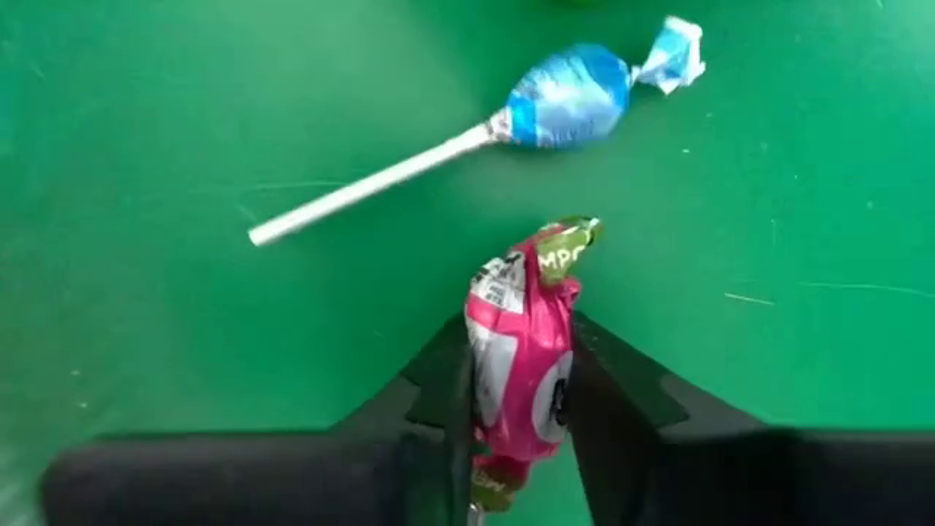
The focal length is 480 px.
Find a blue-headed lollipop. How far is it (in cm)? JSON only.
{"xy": [563, 111], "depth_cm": 9.0}
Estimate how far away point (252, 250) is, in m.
0.100
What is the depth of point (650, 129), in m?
0.107
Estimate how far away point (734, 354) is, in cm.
11.6
